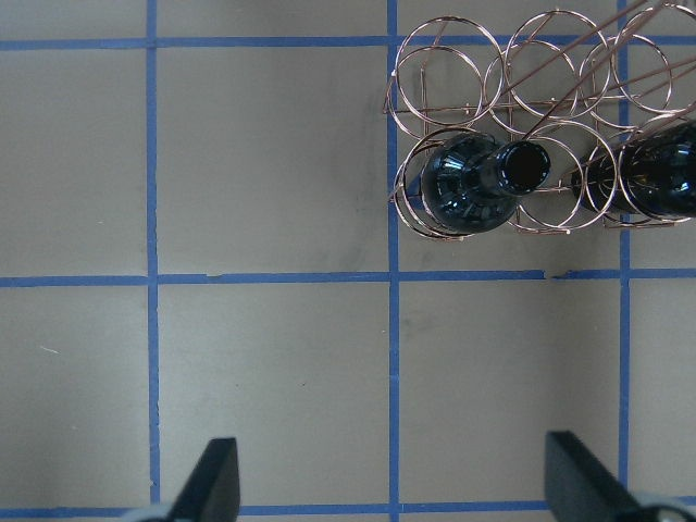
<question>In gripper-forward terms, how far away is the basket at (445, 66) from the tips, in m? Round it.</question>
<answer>0.37</answer>
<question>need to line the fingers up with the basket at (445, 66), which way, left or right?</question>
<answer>right</answer>
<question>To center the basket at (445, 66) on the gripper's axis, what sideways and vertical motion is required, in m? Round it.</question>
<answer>right by 0.08 / up by 0.22</answer>
